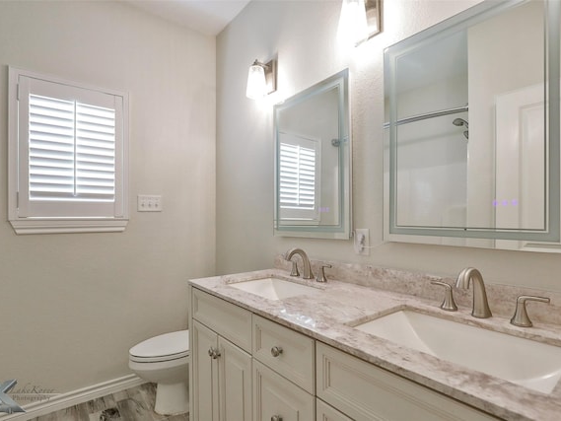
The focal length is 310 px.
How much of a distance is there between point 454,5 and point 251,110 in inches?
53.1

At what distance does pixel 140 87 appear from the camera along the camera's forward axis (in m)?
2.25

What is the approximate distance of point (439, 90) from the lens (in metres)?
1.11

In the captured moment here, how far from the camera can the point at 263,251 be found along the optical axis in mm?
2017

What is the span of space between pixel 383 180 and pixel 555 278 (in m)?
0.64

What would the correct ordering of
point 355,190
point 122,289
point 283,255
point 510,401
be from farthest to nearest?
point 122,289 → point 283,255 → point 355,190 → point 510,401

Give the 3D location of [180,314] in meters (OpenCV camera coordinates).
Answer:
(-0.74, 0.78, 2.39)

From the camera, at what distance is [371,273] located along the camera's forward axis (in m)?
1.30

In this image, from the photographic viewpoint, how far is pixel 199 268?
250 centimetres

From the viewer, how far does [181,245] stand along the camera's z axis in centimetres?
242

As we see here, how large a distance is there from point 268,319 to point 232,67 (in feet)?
6.53

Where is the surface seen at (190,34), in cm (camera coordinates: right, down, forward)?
(-69, -137, 246)

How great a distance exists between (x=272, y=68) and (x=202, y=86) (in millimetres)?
829

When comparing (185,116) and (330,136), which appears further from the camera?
(185,116)

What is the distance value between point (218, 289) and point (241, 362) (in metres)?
0.31

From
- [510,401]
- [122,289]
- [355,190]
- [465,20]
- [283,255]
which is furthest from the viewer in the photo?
[122,289]

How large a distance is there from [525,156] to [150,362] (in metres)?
1.95

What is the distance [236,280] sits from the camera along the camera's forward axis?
157 centimetres

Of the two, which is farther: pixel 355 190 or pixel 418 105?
pixel 355 190

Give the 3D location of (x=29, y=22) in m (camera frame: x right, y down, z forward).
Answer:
(-1.45, -1.09, 1.89)

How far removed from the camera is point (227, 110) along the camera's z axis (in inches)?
95.4

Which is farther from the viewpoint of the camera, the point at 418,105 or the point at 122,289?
the point at 122,289

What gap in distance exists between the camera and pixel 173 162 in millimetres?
2386
